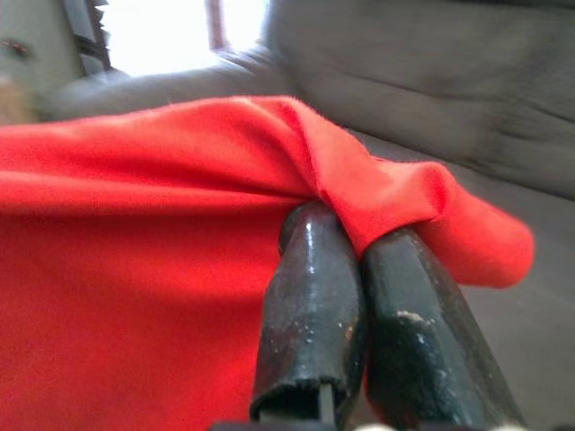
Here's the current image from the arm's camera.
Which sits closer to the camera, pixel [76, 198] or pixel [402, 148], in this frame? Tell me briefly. Between pixel [76, 198] and pixel [402, 148], the one more in the foreground is pixel [76, 198].
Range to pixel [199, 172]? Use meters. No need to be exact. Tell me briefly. The depth of pixel [199, 172] is 0.09 meters.
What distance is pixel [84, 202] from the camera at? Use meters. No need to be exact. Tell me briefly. Seen from the camera, pixel [84, 202] lies at a depth of 0.09 meters.
